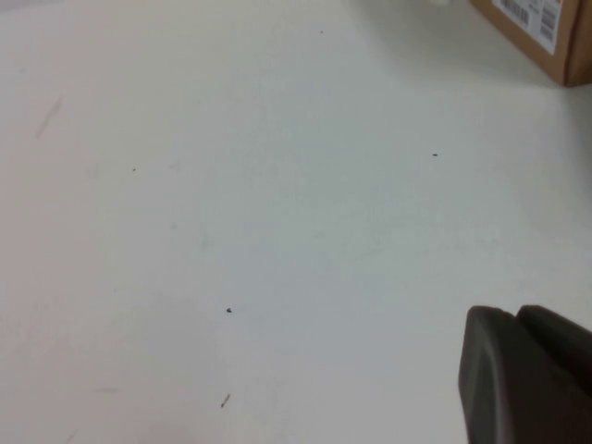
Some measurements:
What's the depth of the spot at (124, 120) in this frame?
Answer:
0.403 meters
Report the point-to-point distance between the spot at (127, 332) and the spot at (228, 16).
Answer:
0.331 meters
depth of the spot at (490, 21)
Answer:
0.444 meters
what is distance of the spot at (511, 174) to the camera
Answer:
0.332 meters
Tell me: the spot at (228, 16) or the spot at (506, 246), which is nearer the camera?
Answer:
the spot at (506, 246)
From the camera, how far is the spot at (20, 301)?
Answer:
0.292 meters
How far off is the spot at (20, 301) from the spot at (506, 246)?
Answer:
0.252 meters
